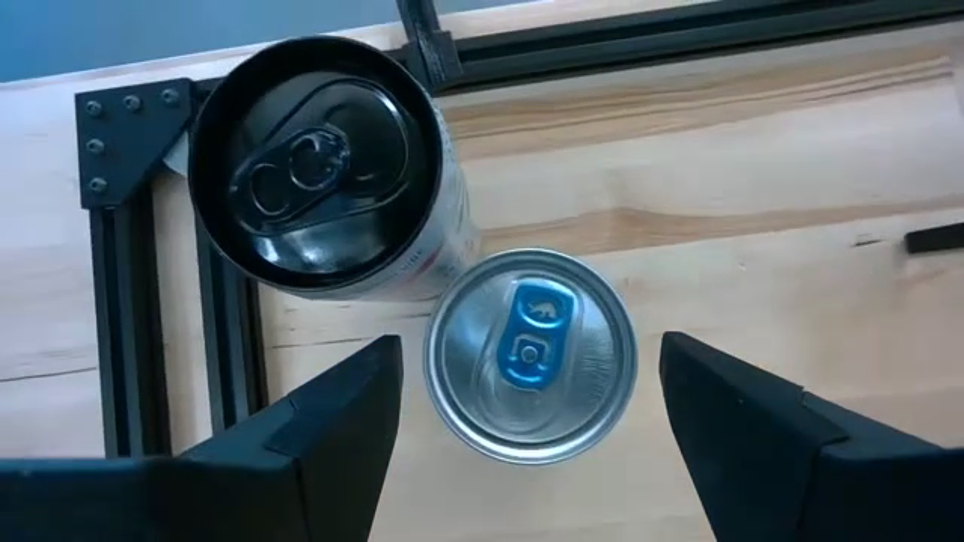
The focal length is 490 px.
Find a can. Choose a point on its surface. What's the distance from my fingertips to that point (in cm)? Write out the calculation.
Where the fingertips would meet: at (530, 360), depth ≈ 11.0 cm
Can: at (530, 339), depth ≈ 12.8 cm
Ahead = object depth − fingertip depth = 12.8 − 11.0 = 1.8 cm
Right of the fingertips ≈ 0.2 cm
Down from the fingertips ≈ -0.2 cm
Total distance = √(ahead² + right² + down²) = √(1.8² + 0.2² + (-0.2)²) = 1.8 cm
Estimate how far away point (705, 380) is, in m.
0.085
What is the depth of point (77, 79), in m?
0.272
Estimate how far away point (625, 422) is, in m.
0.244
